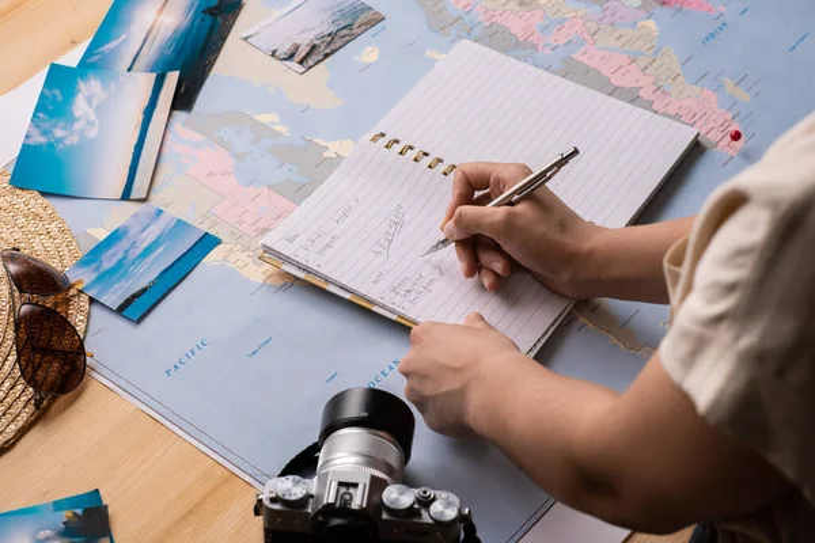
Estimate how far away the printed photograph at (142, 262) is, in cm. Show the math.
Opposite edges: (97, 301), (182, 219)
True span ≈ 12.8 cm
Apparent span = √((182 - 97)² + (301 - 219)²) = 118 px
Focal length ≈ 930 px
Distance = focal length · true span / apparent span = 930 · 12.8 / 118 = 100.9 cm
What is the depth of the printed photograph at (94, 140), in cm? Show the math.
Opposite edges: (11, 183), (176, 71)
True span ≈ 24.1 cm
Apparent span = √((176 - 11)² + (183 - 71)²) = 199 px
Distance = focal length · true span / apparent span = 930 · 24.1 / 199 = 112.6 cm
